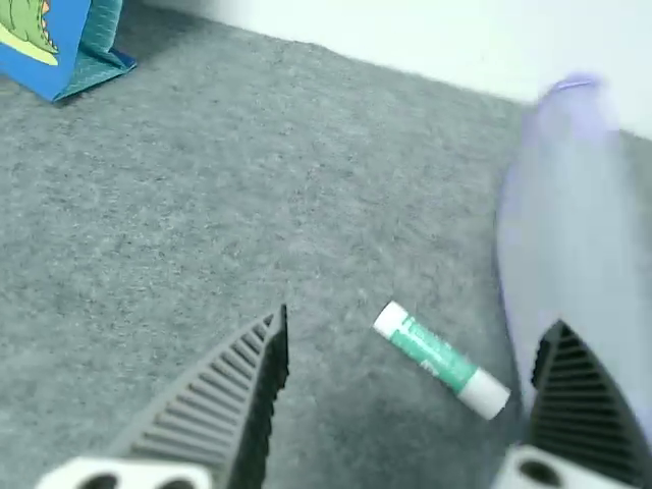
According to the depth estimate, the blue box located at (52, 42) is 0.35 m from the camera.
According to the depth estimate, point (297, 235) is 0.32 m from the camera.
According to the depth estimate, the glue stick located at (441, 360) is 0.26 m from the camera.
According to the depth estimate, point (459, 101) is 0.46 m from the camera.
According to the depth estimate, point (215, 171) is 0.34 m from the camera.
